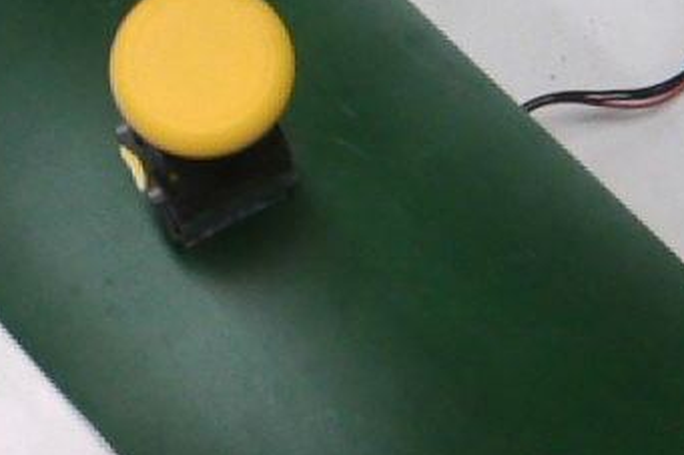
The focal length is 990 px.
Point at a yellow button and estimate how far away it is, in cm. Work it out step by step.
Pixel: (201, 55)
Edges: (111, 68), (293, 68)
Apparent span = 293 − 111 = 182 px
Real span ≈ 3.9 cm
Distance from the camera = focal length × real span / apparent span = 990 × 3.9 / 182 = 21.2 cm
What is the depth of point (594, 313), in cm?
26.4
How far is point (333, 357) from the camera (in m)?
0.26
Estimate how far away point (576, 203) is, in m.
0.27
